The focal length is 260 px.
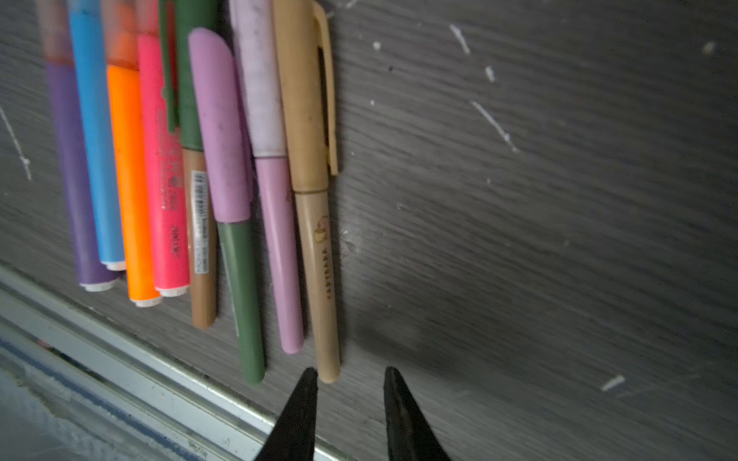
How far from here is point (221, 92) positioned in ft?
0.278

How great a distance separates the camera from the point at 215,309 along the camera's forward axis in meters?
0.130

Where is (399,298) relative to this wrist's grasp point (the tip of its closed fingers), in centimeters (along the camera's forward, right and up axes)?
(0.9, 1.6, 2.6)

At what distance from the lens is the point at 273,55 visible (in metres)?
0.082

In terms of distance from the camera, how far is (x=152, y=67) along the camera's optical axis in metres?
0.090

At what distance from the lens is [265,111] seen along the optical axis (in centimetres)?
8.5

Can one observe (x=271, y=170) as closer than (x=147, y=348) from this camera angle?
Yes

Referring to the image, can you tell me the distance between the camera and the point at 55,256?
153mm

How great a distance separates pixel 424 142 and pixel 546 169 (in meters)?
0.039

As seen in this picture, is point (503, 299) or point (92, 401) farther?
point (92, 401)

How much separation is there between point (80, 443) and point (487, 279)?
0.308 m

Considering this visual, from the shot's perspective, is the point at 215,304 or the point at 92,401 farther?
the point at 92,401

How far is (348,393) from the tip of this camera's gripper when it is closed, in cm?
3.6

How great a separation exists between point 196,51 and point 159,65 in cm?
2.0

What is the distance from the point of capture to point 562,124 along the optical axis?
3.04 inches

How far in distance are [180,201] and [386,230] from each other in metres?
0.084

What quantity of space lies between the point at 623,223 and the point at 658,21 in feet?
0.164

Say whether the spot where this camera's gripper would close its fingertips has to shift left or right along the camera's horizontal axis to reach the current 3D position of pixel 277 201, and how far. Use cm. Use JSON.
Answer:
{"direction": "left", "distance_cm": 3.0}

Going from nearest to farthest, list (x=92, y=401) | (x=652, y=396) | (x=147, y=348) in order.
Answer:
(x=652, y=396) → (x=147, y=348) → (x=92, y=401)

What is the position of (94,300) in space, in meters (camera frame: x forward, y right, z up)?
(0.154, -0.157, -0.038)

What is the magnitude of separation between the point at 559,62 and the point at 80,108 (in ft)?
0.557

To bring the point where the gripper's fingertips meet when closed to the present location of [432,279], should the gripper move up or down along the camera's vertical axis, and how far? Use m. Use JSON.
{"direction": "up", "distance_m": 0.034}

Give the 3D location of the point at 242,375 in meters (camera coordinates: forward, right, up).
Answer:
(0.139, -0.062, -0.072)

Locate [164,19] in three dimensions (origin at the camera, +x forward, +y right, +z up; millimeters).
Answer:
(85, -64, 66)

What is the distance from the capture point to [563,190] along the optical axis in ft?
0.266

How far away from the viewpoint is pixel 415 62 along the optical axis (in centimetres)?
8.2

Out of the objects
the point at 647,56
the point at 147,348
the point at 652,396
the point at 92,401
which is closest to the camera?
the point at 647,56
